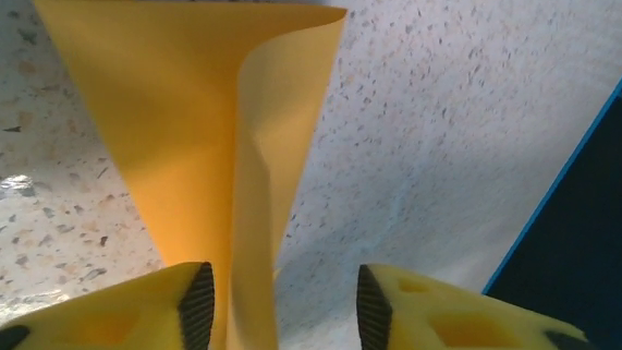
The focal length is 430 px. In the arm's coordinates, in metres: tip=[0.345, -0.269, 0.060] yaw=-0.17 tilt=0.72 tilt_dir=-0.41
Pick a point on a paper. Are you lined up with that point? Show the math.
Paper: pixel (192, 117)
Where the gripper would land if lowered vertically: (183, 176)
Offset right in the image: about 0.006 m
Offset up in the image: about 0.018 m
Image right, in the arm's axes = (cos(yaw), sin(yaw)) = (cos(-0.17), sin(-0.17)) = (0.986, -0.169)
Image up, in the arm's axes = (-sin(yaw), cos(yaw)) = (0.169, 0.986)
Move = offset right * image right + offset up * image up = 0.006 * (0.986, -0.169) + 0.018 * (0.169, 0.986) = (0.009, 0.017) m
Target = tip + move = (0.345, -0.269) + (0.009, 0.017) = (0.354, -0.252) m
Distance to move = sqrt(0.009^2 + 0.017^2) = 0.019 m
Lined up (within 0.02 m)? 0.019 < 0.02, so yes
